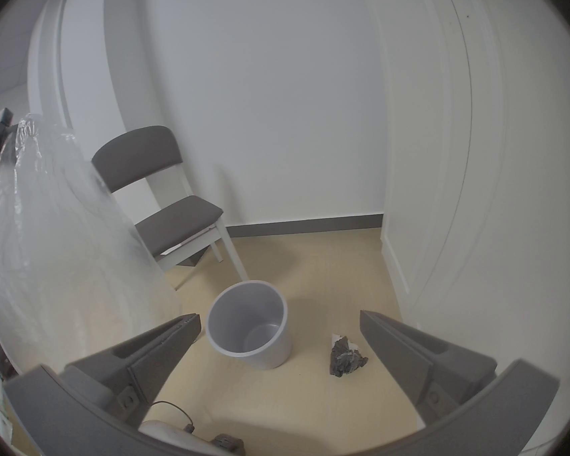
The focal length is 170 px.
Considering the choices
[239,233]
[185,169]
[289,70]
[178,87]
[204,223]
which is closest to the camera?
[204,223]

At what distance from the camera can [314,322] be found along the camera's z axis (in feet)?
1.941

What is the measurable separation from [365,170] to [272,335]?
0.839 meters

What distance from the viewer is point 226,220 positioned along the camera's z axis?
110.7 centimetres

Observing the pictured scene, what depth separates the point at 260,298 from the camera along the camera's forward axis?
535 mm

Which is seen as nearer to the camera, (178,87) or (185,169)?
(178,87)

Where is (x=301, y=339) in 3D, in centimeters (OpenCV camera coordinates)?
(6.2, 39.3, 54.7)

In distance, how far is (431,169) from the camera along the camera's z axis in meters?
0.302

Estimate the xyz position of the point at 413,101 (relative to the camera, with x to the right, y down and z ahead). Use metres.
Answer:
(0.309, -0.301, 0.297)

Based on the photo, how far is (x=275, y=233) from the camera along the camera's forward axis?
110.3cm

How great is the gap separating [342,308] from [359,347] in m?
0.169

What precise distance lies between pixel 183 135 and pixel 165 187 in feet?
1.031

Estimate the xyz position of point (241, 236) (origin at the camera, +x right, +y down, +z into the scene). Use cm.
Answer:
(-29.9, 5.5, 116.0)

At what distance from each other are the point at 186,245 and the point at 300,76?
0.798 meters

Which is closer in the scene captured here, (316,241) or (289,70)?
(289,70)

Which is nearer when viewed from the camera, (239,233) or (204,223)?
(204,223)

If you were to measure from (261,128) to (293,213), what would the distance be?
49.3cm

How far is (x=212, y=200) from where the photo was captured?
1036mm

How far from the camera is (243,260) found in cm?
95.9

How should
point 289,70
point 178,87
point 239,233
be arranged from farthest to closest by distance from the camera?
point 239,233 > point 178,87 > point 289,70

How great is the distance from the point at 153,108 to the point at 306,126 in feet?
2.729

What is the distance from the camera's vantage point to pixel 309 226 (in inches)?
40.78

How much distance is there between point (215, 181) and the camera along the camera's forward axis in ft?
3.129
